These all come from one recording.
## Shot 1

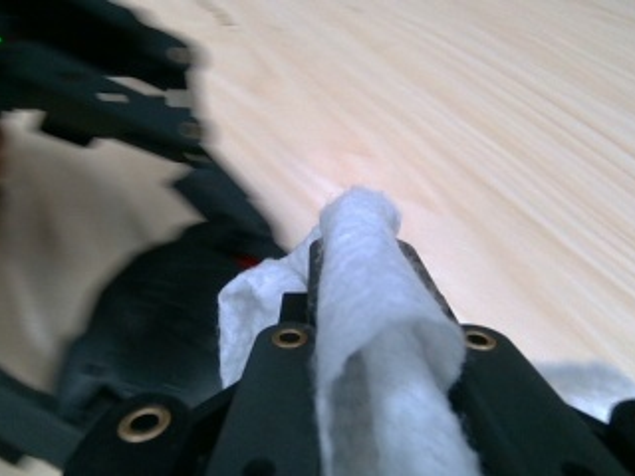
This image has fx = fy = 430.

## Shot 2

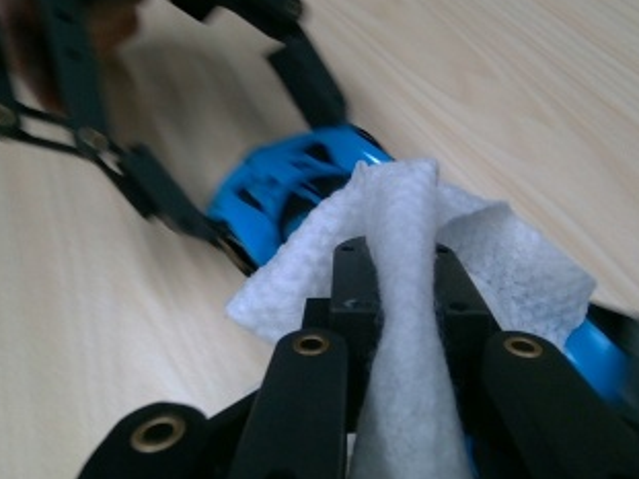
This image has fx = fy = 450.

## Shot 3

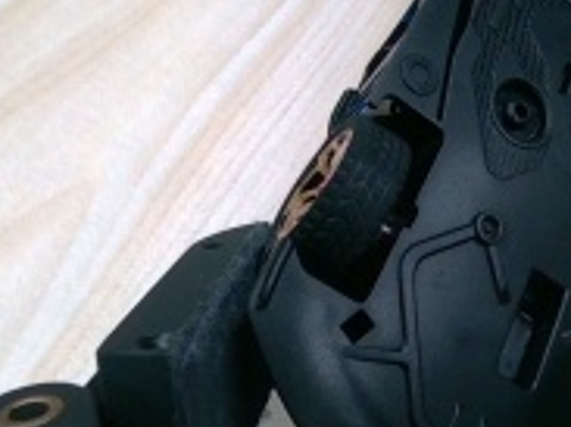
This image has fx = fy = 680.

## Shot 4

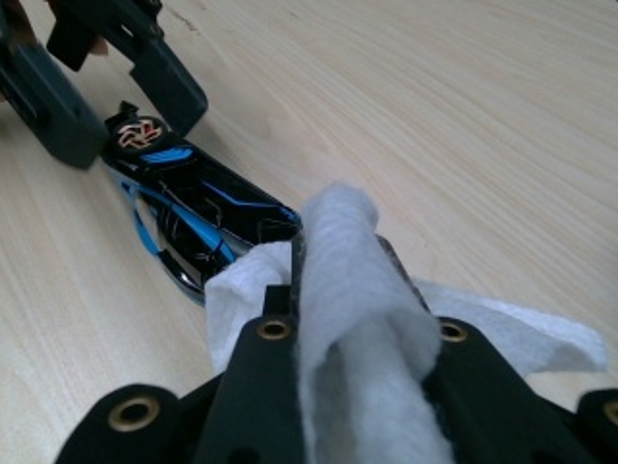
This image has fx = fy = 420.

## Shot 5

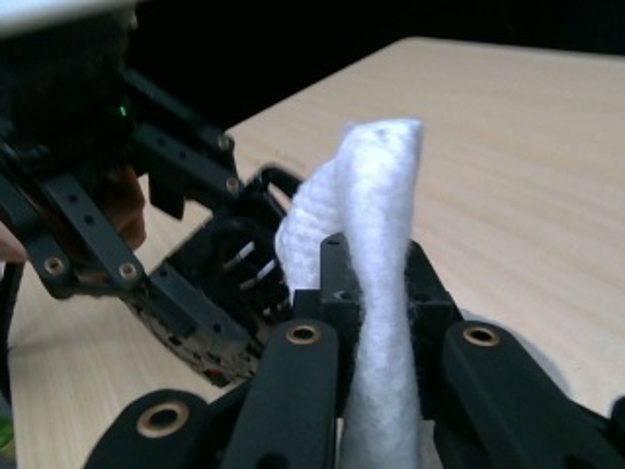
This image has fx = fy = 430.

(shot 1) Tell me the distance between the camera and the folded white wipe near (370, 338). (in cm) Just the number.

6.7

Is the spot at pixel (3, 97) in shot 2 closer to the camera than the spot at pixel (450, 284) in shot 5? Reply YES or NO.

YES

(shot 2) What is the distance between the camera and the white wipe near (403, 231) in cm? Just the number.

9.1

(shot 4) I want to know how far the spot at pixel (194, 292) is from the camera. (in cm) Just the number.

18.2

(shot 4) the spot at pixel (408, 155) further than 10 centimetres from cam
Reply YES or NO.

YES

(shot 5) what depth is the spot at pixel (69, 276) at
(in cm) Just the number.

14.3

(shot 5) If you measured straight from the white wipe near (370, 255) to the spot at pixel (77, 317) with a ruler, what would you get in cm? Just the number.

32.0

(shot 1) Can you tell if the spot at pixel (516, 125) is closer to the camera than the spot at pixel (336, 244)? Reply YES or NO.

NO

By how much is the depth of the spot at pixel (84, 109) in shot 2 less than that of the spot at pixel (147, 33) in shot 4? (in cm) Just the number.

6.0

